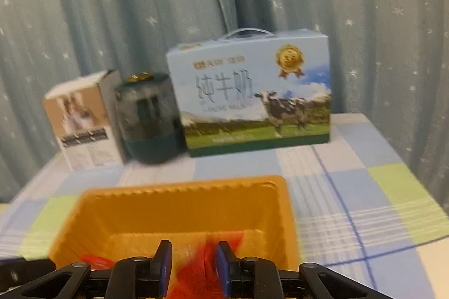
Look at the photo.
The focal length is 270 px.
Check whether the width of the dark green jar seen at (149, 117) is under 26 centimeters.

yes

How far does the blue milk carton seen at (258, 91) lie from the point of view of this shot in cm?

approximately 43.2 centimeters

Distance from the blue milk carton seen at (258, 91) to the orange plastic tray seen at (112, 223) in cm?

approximately 31.4 centimeters

